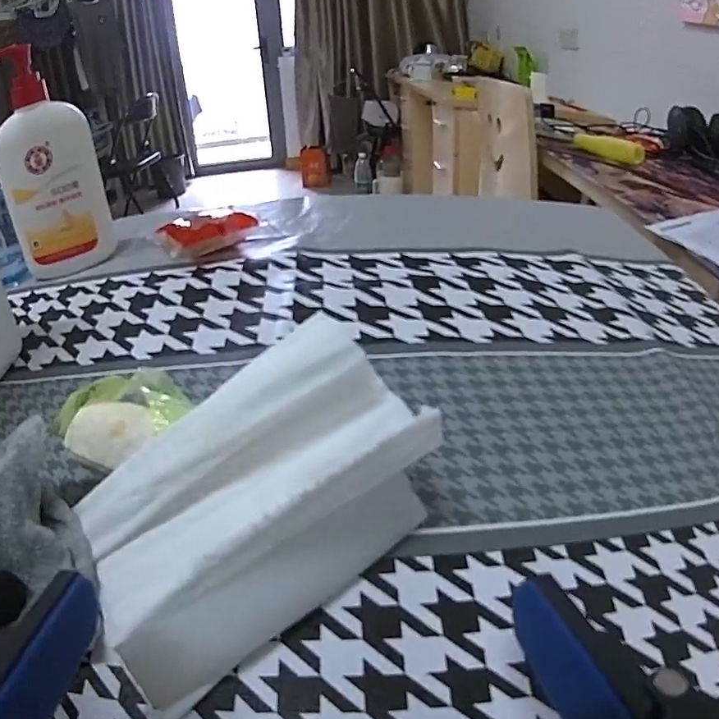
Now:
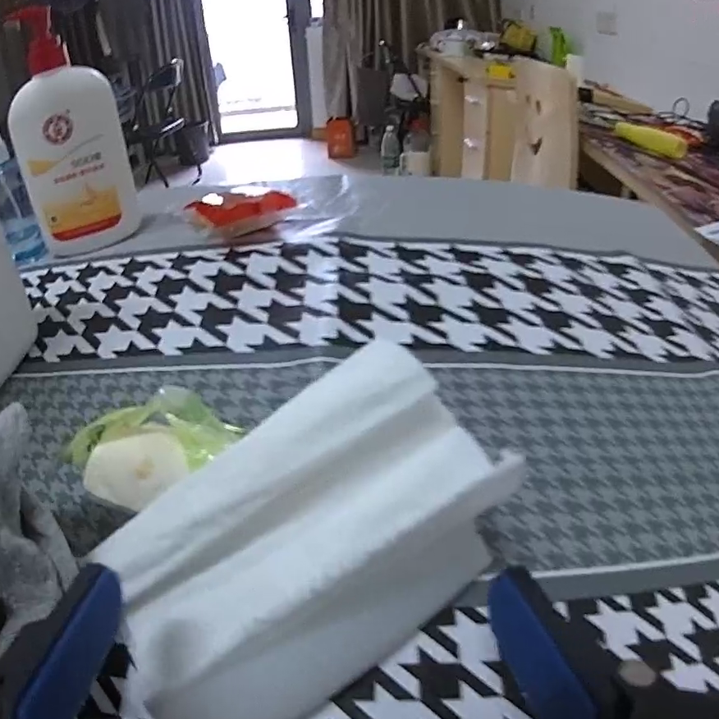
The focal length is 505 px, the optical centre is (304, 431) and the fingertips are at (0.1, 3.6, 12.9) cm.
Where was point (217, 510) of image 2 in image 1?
[179, 468]
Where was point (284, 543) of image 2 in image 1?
[236, 496]
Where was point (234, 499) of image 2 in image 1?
[193, 458]
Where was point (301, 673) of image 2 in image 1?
[251, 612]
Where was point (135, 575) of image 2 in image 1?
[109, 529]
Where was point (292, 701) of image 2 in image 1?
[244, 639]
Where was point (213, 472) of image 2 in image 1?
[175, 433]
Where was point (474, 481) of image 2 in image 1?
[395, 431]
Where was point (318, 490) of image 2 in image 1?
[266, 450]
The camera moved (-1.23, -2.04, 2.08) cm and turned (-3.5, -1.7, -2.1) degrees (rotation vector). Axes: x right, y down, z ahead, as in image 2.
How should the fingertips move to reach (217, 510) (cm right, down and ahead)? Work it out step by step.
In image 1: (179, 468)
Lens distortion: small
Corrected for the turn = (179, 468) rotated by (3.5, 1.7, 2.1) degrees = (194, 433)
Shift in y = 433 - 510 = -77 px
Pixels from centre = 433 - 431 = 2 px
Depth = (focal length * move down - pixels from centre * move ahead) / shift = (505 * (-2.04) - 2 * 2.08) / (-77) = (-1030.2 - 4.16) / (-77) = -1034.36 / (-77) = 13.4 cm
Right of the camera = (x - centre x) * depth / focal length = (217 - 304) * 13.4 / 505 = -2.3 cm
Down from the camera = (y - centre y) * depth / focal length = (510 - 431) * 13.4 / 505 = 2.1 cm
From the fingertips = (right, down, depth) - fingertips = (-2.3, 2.1, 13.4) - (0.1, 3.6, 12.9) = (-2.4, -1.5, 0.5) cm
If I closed now, would that point be between the fingertips? maybe
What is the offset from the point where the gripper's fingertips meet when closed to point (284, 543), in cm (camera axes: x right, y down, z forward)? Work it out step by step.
In image 1: (236, 496)
Lens distortion: small
Corrected for the turn = (236, 496) rotated by (3.5, 1.7, 2.1) degrees = (250, 462)
Shift in y = 462 - 543 = -81 px
Pixels from centre = 462 - 431 = 31 px
Depth = (focal length * move down - pixels from centre * move ahead) / shift = (505 * (-2.04) - 31 * 2.08) / (-81) = (-1030.2 - 64.48) / (-81) = -1094.68 / (-81) = 13.5 cm
Right of the camera = (x - centre x) * depth / focal length = (284 - 304) * 13.5 / 505 = -0.5 cm
Down from the camera = (y - centre y) * depth / focal length = (543 - 431) * 13.5 / 505 = 3.0 cm
From the fingertips = (right, down, depth) - fingertips = (-0.5, 3.0, 13.5) - (0.1, 3.6, 12.9) = (-0.6, -0.6, 0.6) cm
If I closed now, would that point be between the fingertips? maybe
